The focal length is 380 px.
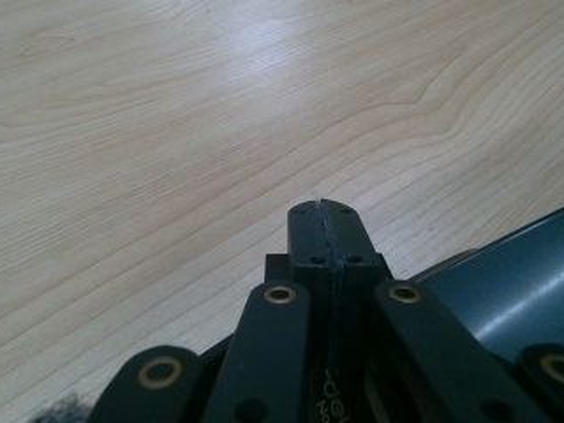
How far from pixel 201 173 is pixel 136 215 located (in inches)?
1.41

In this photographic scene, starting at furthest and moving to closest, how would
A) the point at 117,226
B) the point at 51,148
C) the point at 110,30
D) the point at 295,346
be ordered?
the point at 110,30 > the point at 51,148 > the point at 117,226 > the point at 295,346

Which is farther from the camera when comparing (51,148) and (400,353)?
(51,148)

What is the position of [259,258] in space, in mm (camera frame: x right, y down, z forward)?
(-9, 20, 161)

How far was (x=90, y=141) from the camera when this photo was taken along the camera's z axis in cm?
19.2

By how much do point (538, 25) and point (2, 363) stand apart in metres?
0.349

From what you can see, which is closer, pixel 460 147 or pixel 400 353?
pixel 400 353

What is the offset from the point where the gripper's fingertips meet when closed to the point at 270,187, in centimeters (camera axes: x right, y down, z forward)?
(-1.4, -1.8, 6.7)

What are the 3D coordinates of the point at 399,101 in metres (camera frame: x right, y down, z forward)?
(0.065, -0.062, 0.214)

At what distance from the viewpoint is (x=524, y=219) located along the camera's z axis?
0.175m

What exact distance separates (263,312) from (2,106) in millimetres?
212

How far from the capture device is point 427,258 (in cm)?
16.4

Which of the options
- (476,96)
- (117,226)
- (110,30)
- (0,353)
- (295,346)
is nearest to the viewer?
(295,346)

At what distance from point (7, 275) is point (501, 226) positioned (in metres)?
0.212

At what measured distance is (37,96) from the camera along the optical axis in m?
0.208

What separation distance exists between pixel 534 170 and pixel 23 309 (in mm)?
238

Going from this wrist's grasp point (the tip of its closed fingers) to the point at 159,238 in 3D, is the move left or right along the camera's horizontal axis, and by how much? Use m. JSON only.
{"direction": "left", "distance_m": 0.062}

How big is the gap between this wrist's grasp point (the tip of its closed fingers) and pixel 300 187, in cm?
7.0

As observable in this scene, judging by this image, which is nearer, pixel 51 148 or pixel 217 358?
pixel 217 358

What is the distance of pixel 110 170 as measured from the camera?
0.600ft

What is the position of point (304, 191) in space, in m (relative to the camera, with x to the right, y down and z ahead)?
(0.010, -0.010, 0.180)

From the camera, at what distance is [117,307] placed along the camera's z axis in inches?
5.83

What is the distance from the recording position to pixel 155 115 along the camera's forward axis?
0.203 meters

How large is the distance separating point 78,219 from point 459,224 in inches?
6.70

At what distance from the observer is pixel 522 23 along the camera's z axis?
257mm

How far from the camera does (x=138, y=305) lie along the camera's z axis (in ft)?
0.489

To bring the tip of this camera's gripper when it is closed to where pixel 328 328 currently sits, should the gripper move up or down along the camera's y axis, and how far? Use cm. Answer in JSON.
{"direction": "down", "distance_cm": 1.8}
